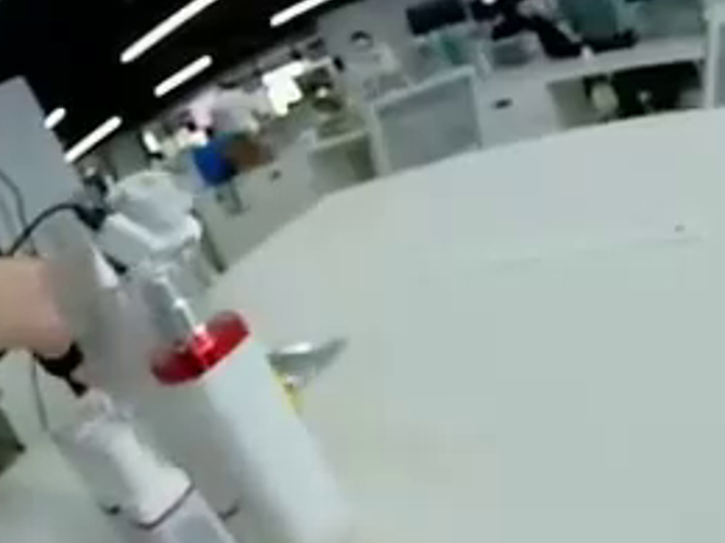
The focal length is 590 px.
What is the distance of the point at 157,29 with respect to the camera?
4836 mm

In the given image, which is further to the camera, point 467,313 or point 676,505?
point 467,313

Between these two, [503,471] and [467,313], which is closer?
[503,471]

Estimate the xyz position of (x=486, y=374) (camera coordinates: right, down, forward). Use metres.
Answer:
(0.079, 0.063, 0.366)

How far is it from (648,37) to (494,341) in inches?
138.33

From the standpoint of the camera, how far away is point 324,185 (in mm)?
2833

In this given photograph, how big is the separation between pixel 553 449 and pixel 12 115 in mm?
5114

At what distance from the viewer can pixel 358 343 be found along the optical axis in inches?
19.22

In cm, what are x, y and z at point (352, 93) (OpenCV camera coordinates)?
(-5.8, -162.0, 512.5)

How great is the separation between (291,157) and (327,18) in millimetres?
3049

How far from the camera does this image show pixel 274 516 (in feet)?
0.786

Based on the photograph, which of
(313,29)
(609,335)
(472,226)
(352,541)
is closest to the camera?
(352,541)

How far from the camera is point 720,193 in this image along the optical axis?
0.515m

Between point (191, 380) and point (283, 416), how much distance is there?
0.044 m

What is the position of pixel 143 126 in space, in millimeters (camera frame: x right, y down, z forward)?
(-1959, -1453, 5150)

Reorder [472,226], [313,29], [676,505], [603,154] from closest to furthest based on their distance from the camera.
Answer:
[676,505] → [472,226] → [603,154] → [313,29]

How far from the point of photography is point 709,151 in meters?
0.662

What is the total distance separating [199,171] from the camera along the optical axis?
317.8 cm

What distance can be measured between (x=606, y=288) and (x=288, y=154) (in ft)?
8.369

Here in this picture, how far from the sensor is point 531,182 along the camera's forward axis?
780 millimetres

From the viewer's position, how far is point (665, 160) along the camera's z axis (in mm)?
677

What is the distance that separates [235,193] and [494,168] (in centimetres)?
227.3

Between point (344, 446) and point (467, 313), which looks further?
point (467, 313)
